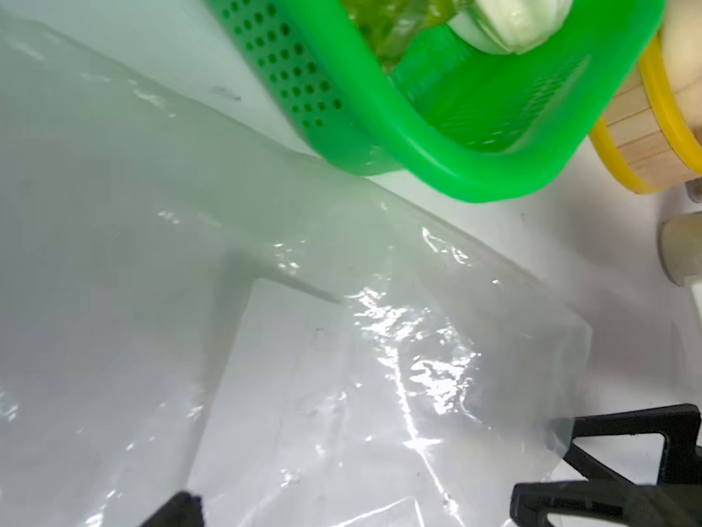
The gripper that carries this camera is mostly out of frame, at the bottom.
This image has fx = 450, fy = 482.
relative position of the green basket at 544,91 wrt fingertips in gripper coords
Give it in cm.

Travel 6.5 centimetres to the right, 5.4 centimetres up and 16.5 centimetres forward.

